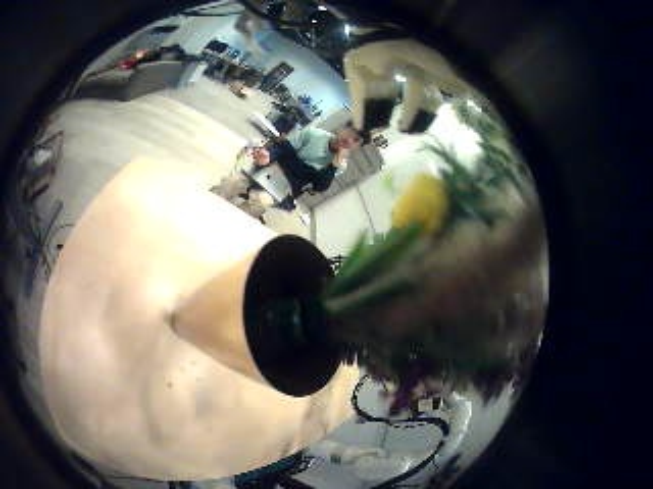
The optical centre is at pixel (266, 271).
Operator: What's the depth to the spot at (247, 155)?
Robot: 91.8 centimetres.
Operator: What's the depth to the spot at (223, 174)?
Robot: 134.1 centimetres.
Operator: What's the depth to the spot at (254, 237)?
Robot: 44.9 centimetres.
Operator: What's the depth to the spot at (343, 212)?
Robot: 183.9 centimetres.
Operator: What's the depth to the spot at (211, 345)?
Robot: 9.2 centimetres.
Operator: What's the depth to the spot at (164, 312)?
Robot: 24.1 centimetres.
